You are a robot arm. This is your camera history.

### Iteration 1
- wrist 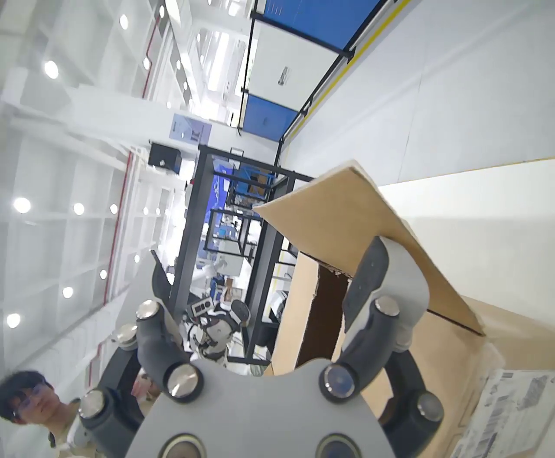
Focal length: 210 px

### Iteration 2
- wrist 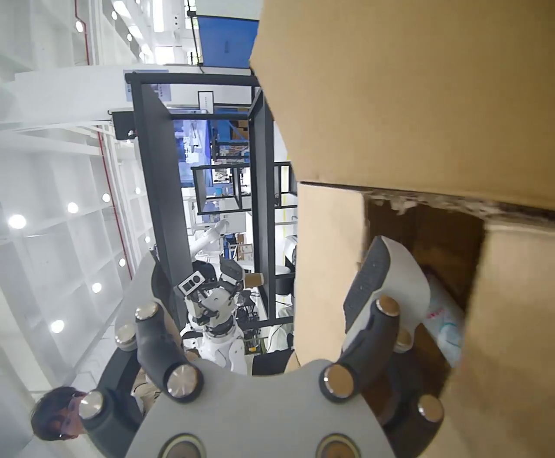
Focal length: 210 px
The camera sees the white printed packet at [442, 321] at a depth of nineteen centimetres.
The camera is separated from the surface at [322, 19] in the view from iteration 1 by one hundred seventy-nine centimetres.
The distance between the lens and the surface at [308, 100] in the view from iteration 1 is two hundred ninety-two centimetres.
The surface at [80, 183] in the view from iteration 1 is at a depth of three hundred eighty-three centimetres.
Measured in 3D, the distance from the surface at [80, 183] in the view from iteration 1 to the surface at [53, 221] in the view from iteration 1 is eighty-six centimetres.
